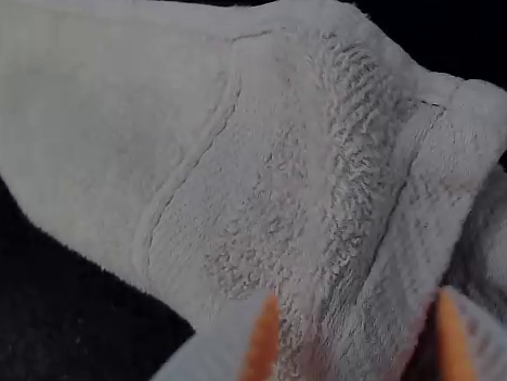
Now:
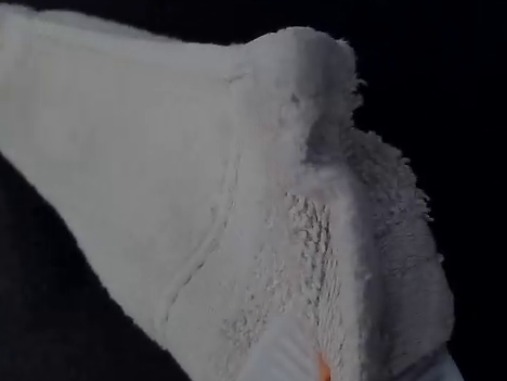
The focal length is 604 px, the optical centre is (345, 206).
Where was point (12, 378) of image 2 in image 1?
out of view
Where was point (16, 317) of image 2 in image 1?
out of view
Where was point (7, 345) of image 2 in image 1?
out of view
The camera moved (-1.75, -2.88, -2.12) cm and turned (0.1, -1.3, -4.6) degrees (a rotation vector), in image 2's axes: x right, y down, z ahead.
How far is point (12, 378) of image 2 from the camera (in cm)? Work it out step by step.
Match in image 1: out of view, so can't triangulate
Estimated depth ≈ 29.9 cm
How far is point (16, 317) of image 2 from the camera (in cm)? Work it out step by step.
Match in image 1: out of view, so can't triangulate
Estimated depth ≈ 30.5 cm
